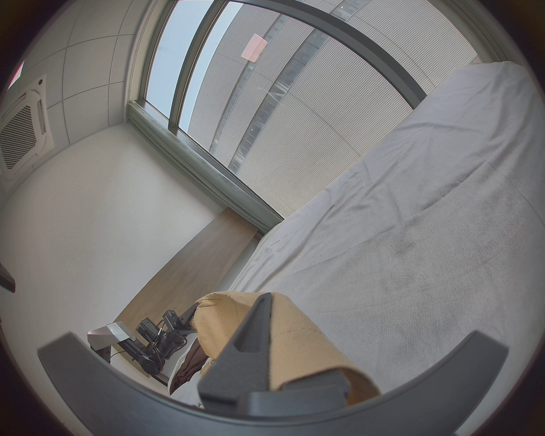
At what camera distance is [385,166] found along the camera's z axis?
16.28 inches

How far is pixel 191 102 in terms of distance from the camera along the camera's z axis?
3.641 ft

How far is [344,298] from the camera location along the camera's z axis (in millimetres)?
234

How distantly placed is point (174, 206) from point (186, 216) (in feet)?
0.526

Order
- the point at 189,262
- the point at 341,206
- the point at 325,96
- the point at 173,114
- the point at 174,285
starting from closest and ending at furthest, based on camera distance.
the point at 341,206 → the point at 325,96 → the point at 174,285 → the point at 189,262 → the point at 173,114

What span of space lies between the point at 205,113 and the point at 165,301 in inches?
62.49

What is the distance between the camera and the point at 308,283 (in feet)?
1.178

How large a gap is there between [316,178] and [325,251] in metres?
0.820

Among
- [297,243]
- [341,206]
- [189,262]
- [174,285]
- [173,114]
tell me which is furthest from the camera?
[173,114]

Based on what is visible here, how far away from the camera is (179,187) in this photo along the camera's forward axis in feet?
4.413

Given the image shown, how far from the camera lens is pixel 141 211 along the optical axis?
1.018m

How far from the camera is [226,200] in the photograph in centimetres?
136.3

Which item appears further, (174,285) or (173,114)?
(173,114)

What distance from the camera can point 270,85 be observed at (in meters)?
0.820

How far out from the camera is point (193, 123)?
1.250 m

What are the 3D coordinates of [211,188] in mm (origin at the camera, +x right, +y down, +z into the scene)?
(-592, -285, 1347)

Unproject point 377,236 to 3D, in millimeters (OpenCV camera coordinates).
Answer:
(222, 39, 268)

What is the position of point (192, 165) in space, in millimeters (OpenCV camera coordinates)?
(-759, -504, 1256)

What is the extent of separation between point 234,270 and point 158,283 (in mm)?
596

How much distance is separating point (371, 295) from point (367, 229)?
0.556 ft

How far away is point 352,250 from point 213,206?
4.625 feet

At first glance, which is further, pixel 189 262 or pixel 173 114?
pixel 173 114

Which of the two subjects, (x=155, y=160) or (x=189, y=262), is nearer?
(x=189, y=262)
